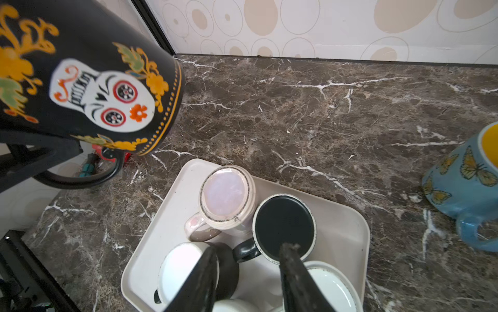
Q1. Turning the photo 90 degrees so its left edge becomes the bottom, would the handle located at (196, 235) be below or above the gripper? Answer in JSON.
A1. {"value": "below"}

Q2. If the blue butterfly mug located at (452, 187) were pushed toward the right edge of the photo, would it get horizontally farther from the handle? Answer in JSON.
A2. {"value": "yes"}

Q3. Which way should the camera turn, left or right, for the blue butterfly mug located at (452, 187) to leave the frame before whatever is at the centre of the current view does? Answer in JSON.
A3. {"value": "left"}

